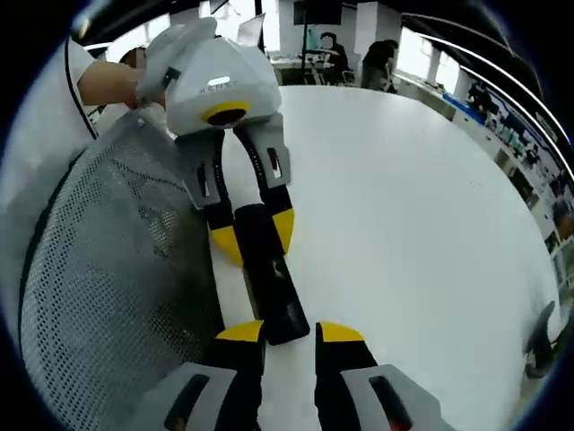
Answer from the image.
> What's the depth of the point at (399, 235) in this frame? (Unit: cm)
21.4 cm
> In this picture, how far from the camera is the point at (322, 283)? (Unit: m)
0.183 m
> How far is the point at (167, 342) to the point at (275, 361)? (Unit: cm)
9.5 cm
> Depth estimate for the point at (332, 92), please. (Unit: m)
0.559 m
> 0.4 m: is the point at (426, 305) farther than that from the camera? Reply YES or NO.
NO
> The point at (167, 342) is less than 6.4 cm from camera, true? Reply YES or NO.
NO
